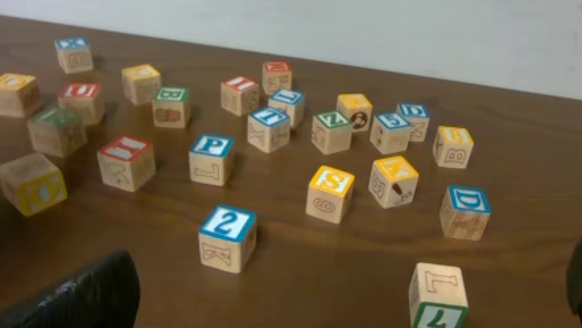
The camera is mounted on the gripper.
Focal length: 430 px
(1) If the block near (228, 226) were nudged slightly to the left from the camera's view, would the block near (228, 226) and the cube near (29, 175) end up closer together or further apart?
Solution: Closer together.
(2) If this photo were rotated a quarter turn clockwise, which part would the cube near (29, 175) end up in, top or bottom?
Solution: Top.
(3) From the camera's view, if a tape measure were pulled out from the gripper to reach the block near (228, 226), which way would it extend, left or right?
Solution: Left.
